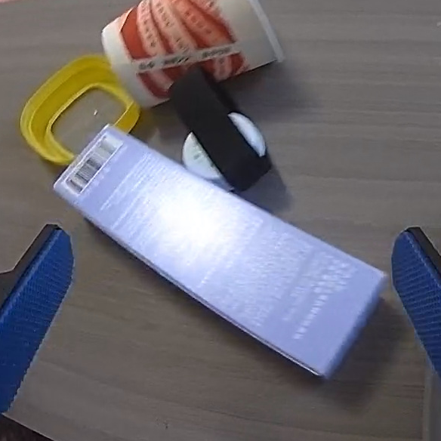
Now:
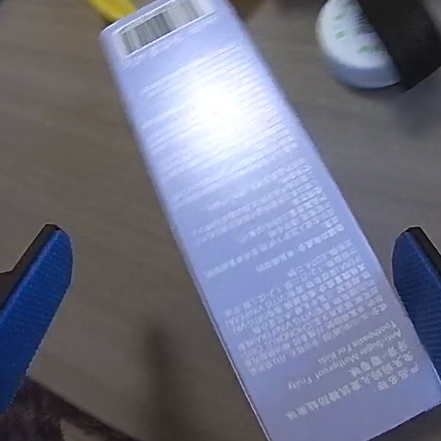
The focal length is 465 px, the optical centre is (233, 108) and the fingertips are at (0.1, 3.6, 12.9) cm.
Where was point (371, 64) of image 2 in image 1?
[217, 177]
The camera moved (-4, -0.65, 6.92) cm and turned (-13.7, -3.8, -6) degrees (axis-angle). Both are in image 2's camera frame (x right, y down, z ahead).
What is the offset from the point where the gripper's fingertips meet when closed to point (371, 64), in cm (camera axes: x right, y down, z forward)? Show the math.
Match in image 1: (217, 177)
Lens distortion: small
With the camera's turn undone = (217, 177) rotated by (13.7, 3.8, 6) degrees = (247, 65)
Shift in x = 247 - 371 = -124 px
Pixels from centre = 247 - 233 = 14 px
Depth = (focal length × move right - pixels from centre × move ahead) / shift = (465 × (-4) - 14 × 6.92) / (-124) = (-1860 - 96.88) / (-124) = -1956.88 / (-124) = 15.8 cm
Right of the camera ≈ 4.9 cm
Down from the camera ≈ -1.5 cm
From the fingertips = (right, down, depth) - fingertips = (4.9, -1.5, 15.8) - (0.1, 3.6, 12.9) = (4.8, -5.1, 2.9) cm
Would closing now pinch that exact spot? no
